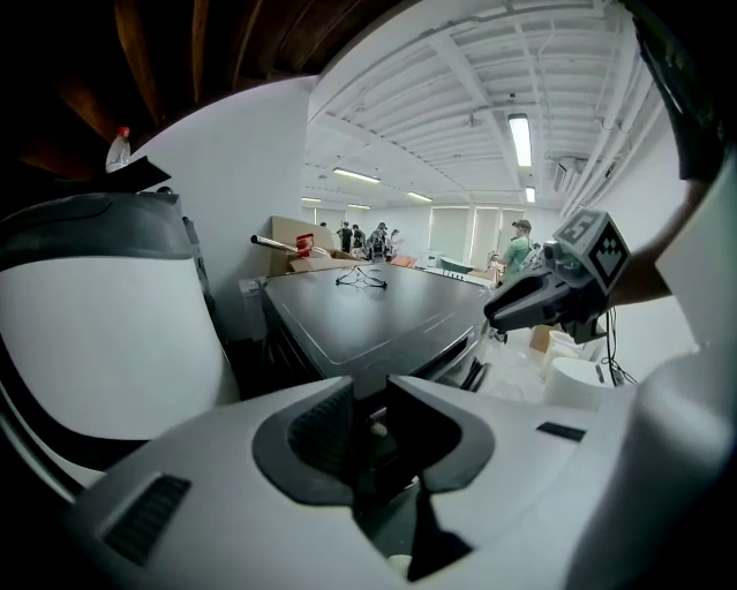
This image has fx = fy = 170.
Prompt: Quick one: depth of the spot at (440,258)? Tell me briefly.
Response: 5.34 metres from the camera.

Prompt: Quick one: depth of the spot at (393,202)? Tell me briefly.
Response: 5.20 metres from the camera.

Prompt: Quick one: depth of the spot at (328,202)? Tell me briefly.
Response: 5.06 metres from the camera.

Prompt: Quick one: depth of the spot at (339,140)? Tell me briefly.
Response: 2.30 metres from the camera.

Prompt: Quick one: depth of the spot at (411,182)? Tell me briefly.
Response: 4.29 metres from the camera.

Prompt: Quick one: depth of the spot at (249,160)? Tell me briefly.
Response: 0.92 metres from the camera.

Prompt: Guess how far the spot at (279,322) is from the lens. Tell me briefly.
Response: The depth is 0.28 metres.

